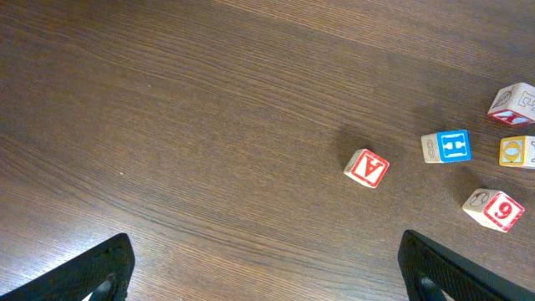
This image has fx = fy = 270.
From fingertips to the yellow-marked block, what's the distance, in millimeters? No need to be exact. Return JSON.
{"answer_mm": 310}

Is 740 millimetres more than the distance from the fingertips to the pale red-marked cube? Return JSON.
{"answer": true}

